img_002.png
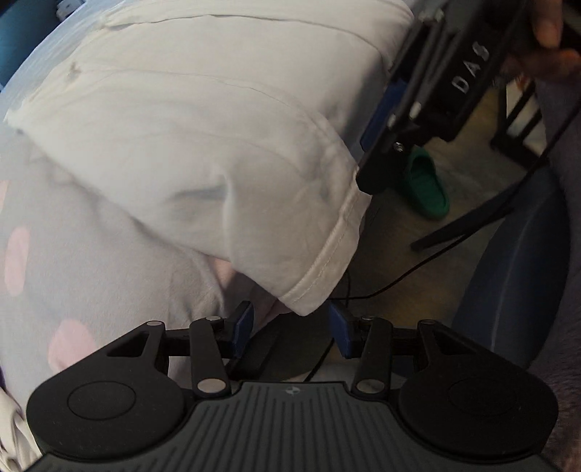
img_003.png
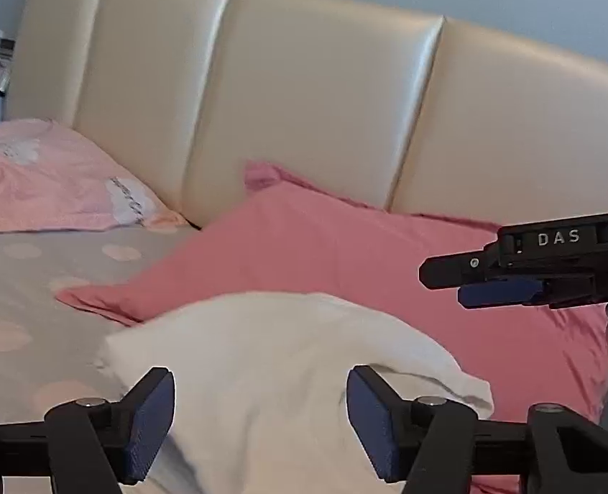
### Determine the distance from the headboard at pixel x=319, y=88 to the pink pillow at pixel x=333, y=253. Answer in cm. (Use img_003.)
31.8 cm

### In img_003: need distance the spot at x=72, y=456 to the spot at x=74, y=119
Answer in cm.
131.2 cm

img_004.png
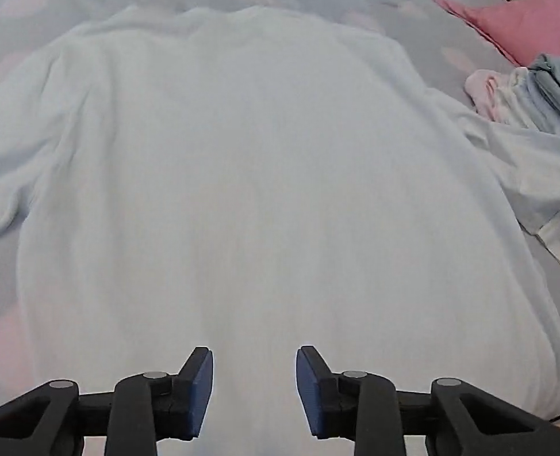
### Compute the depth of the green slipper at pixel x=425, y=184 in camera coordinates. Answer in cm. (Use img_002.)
56.9 cm

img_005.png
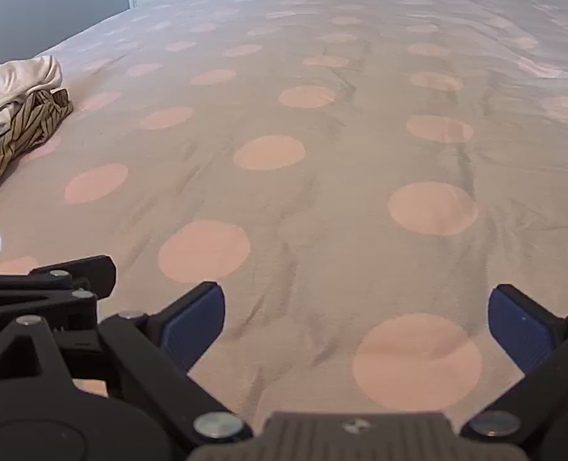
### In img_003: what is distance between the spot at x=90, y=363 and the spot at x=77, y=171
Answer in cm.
55.9 cm

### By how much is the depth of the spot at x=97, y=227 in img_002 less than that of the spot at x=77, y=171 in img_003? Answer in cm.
83.8 cm

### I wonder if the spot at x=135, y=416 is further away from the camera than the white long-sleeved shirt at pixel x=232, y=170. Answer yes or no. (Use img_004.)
no

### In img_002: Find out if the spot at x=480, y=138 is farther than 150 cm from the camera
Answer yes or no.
no

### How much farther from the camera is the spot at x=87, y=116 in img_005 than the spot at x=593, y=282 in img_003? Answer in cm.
33.5 cm

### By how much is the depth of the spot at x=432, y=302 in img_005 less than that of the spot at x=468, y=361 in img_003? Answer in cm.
28.5 cm

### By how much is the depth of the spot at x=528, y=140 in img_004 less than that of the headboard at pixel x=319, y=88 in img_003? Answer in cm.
37.8 cm

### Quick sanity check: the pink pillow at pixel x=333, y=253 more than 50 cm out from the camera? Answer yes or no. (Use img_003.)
yes

